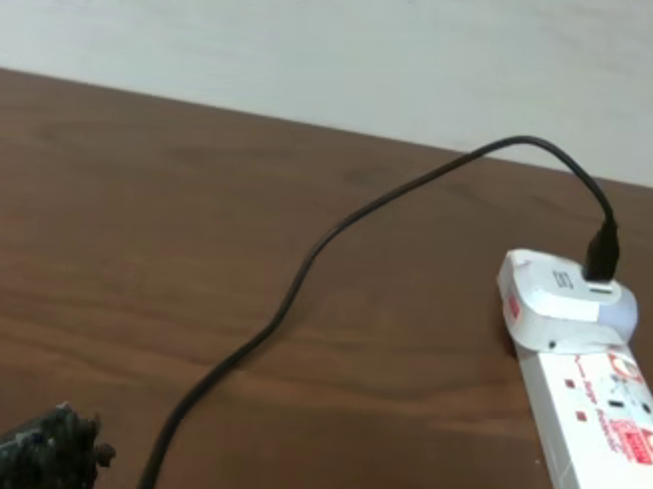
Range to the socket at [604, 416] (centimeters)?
approximately 29.6 cm
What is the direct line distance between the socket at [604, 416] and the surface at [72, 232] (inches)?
approximately 12.8 in
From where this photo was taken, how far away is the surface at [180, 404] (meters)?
approximately 0.310 m
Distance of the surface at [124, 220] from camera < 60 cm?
yes
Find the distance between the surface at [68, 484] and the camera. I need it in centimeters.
approximately 9.8 cm
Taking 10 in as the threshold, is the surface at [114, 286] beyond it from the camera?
yes
